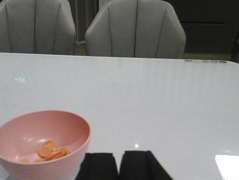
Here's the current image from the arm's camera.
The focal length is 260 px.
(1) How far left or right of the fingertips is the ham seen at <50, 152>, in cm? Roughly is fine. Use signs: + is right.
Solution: -10
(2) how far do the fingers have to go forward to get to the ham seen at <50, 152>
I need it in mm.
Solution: 251
